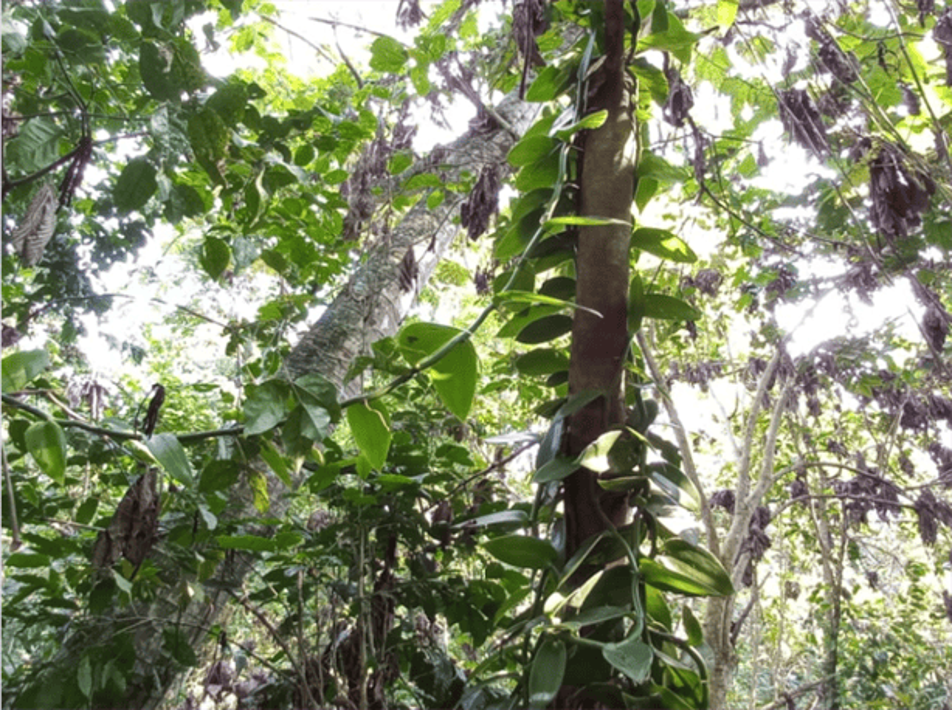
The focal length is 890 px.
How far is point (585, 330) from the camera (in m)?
1.609
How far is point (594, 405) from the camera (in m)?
1.570
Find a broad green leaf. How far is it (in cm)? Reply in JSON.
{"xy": [447, 368], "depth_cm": 167.7}
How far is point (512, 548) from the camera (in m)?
1.558
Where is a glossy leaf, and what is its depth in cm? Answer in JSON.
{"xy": [687, 571], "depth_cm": 150.7}
